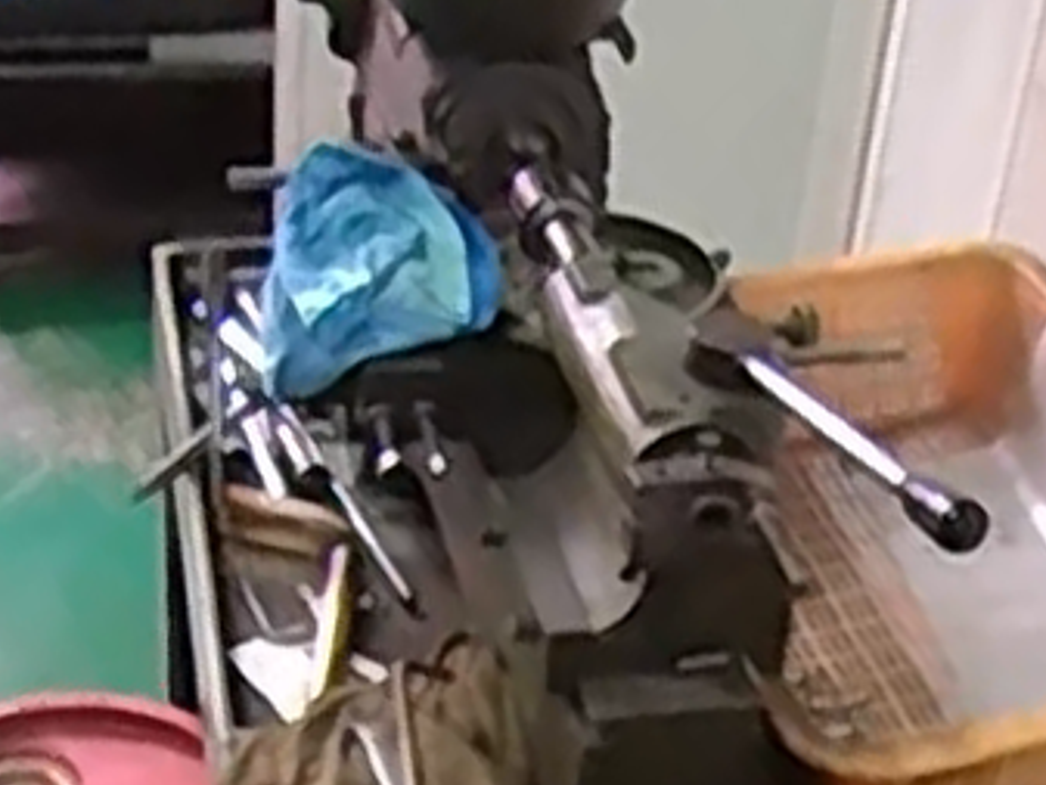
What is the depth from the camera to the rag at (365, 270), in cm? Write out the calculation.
Edges: (323, 140), (322, 395)
Actual size across the view ≈ 12.5 cm
Size in the image = √((323 − 322)² + (395 − 140)²) = 255 px
Focal length ≈ 2040 px
Depth = focal length × actual size / size in the image = 2040 × 12.5 / 255 = 100.0 cm
